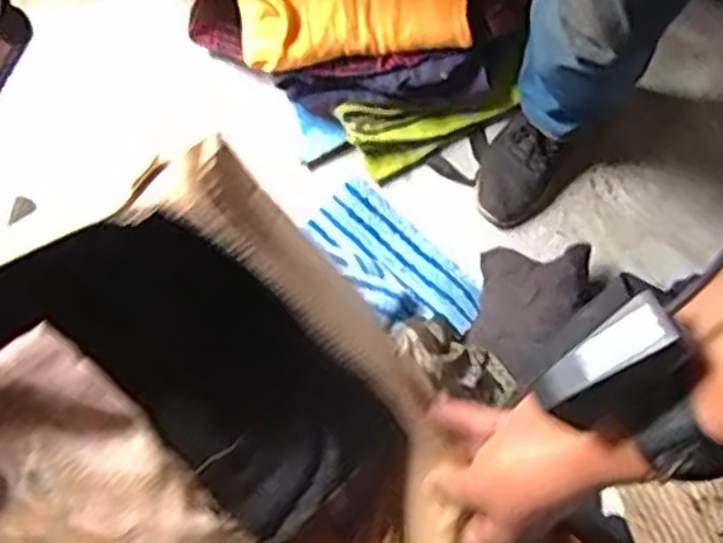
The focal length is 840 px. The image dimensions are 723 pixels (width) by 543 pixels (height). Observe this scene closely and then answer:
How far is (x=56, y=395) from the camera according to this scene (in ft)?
1.524

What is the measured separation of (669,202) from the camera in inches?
44.54

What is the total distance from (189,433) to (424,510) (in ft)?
0.478

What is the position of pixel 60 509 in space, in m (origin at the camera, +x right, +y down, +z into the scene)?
(-0.164, 0.130, 0.472)

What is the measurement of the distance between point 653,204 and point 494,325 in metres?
0.302

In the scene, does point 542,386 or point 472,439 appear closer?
point 542,386

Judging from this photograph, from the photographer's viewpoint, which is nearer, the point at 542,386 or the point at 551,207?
the point at 542,386

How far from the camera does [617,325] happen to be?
13.90 inches

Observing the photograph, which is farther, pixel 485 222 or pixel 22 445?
pixel 485 222

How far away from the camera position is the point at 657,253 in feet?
3.668

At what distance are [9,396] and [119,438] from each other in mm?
62

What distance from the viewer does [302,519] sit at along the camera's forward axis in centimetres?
51.4

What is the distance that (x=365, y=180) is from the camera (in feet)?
3.745

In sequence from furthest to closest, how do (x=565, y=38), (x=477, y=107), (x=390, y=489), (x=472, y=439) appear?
(x=477, y=107)
(x=565, y=38)
(x=390, y=489)
(x=472, y=439)

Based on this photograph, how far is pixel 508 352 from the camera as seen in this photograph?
983 mm

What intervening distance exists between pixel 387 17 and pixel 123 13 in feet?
1.402

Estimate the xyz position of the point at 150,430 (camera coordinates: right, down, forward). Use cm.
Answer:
(-11.7, 8.8, 47.7)

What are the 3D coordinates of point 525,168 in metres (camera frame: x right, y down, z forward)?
(0.217, -0.136, 1.097)

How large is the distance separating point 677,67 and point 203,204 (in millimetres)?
899

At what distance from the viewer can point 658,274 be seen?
3.650 ft

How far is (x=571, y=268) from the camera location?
41.32 inches

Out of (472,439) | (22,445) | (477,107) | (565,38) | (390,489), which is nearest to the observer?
(22,445)

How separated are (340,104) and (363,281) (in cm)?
23.3
